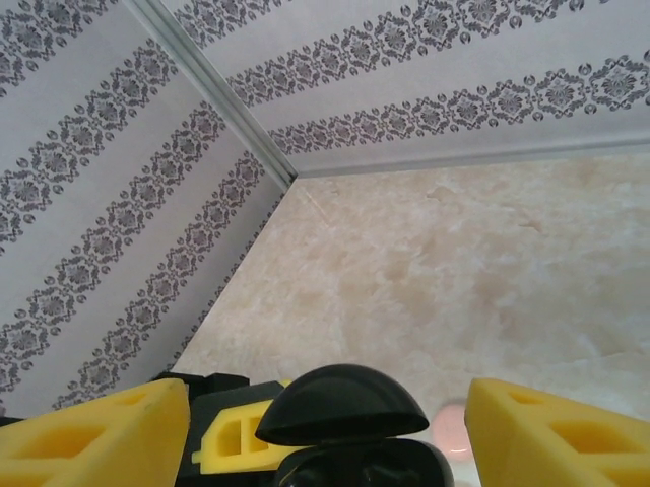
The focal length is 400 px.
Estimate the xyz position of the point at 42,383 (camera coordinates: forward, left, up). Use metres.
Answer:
(0.618, 0.443, -0.212)

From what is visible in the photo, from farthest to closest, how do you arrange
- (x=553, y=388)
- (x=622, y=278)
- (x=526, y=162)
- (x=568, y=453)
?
(x=526, y=162) > (x=622, y=278) > (x=553, y=388) > (x=568, y=453)

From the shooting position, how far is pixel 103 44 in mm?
648

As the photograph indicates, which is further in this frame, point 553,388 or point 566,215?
point 566,215

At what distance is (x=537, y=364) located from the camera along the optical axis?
0.385 meters

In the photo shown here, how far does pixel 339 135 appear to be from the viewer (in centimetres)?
75.5

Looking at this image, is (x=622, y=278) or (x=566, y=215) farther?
(x=566, y=215)

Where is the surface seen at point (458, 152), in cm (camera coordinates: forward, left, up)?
(64.5, -21.6, 15.4)

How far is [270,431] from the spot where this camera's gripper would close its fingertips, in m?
0.019

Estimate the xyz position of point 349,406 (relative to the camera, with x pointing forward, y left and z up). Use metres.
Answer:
(0.096, -0.006, -0.038)

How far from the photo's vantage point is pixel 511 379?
15.35 inches

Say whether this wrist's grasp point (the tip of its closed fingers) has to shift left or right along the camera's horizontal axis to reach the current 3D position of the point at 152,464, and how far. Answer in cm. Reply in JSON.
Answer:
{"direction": "left", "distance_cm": 3.4}

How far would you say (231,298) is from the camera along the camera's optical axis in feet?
2.404

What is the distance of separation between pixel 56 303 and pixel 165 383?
67.0 centimetres

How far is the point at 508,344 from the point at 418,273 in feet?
0.501

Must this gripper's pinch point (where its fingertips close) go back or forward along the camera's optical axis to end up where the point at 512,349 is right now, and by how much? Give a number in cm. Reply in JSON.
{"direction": "forward", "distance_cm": 31.4}

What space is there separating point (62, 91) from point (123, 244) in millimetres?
255

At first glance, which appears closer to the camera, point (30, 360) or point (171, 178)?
point (30, 360)

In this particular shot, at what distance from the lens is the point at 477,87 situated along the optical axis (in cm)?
54.0

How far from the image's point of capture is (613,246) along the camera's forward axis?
41.5 cm

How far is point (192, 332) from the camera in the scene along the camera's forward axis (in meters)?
0.801

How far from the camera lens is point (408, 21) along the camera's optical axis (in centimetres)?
51.1

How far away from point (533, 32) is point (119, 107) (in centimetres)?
62.9

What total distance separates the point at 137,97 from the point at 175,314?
400 millimetres

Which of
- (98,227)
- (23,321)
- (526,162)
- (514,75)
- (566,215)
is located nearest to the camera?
(566,215)

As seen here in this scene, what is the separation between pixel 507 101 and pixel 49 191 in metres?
0.684

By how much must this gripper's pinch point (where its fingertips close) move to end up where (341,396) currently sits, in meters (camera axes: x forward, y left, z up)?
(0.005, -0.003, -0.001)
